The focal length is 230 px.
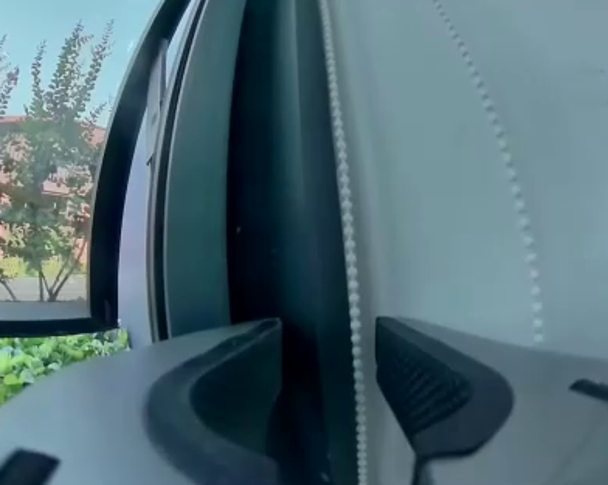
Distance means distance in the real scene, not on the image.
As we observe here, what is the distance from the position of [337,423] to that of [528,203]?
141 mm

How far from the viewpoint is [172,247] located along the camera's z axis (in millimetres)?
92

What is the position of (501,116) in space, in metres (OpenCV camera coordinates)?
(0.097, -0.059, 0.081)

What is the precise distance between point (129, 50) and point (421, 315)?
1.341 ft

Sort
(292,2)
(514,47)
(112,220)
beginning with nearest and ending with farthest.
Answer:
(514,47) < (292,2) < (112,220)

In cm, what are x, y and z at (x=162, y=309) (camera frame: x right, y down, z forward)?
(-6.1, 3.0, 9.4)

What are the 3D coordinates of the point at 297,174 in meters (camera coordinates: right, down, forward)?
(-0.004, -0.034, 0.112)

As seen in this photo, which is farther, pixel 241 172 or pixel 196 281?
pixel 241 172

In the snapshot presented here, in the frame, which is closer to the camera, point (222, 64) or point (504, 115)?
point (504, 115)

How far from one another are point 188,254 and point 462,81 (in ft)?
0.534

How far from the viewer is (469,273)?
0.316ft

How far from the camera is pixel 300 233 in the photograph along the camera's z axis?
0.109m

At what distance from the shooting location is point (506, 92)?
0.253 feet

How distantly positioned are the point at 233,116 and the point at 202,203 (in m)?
0.071

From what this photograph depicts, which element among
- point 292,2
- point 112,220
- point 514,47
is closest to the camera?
point 514,47

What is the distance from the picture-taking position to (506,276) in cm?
8.6

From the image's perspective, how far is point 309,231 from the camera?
0.109 meters

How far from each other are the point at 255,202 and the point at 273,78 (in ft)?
0.257

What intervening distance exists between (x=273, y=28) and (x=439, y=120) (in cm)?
13.1

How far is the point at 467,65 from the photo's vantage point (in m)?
0.087

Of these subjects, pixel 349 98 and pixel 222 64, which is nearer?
pixel 222 64

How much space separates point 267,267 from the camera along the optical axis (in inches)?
4.85

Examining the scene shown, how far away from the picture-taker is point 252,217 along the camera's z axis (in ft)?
0.409
